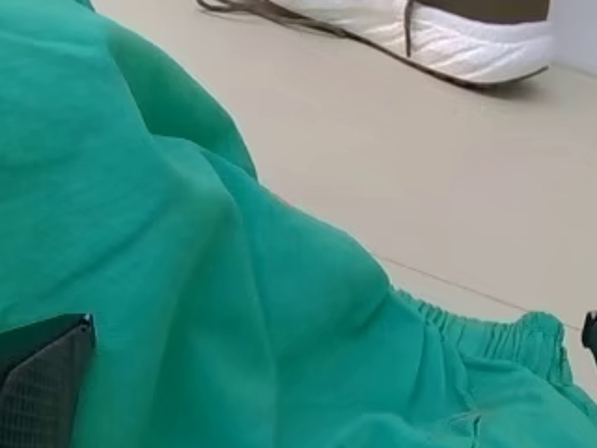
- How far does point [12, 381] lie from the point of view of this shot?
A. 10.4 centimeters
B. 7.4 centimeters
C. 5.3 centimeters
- B. 7.4 centimeters
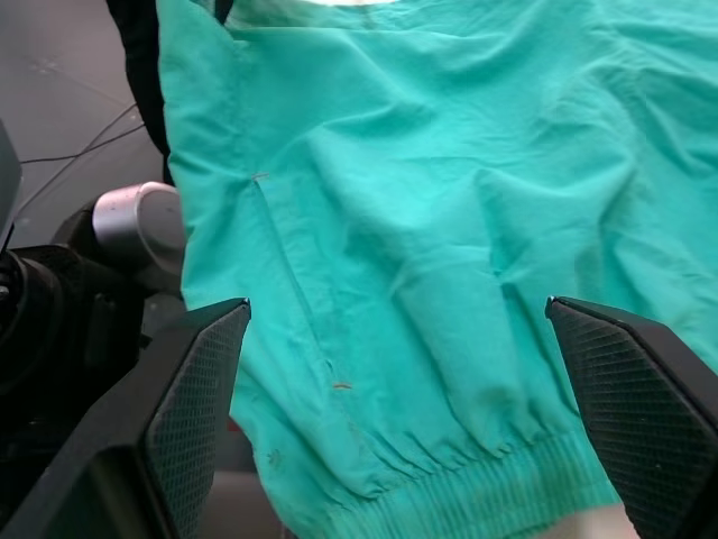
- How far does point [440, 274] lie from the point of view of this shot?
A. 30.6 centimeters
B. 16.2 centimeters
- B. 16.2 centimeters
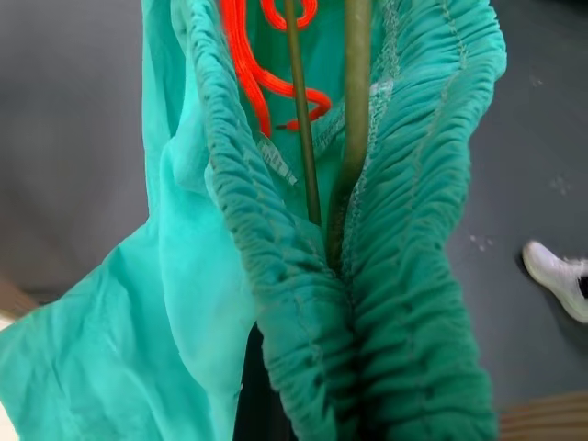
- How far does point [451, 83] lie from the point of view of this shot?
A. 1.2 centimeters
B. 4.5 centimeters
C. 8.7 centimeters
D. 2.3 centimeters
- C. 8.7 centimeters
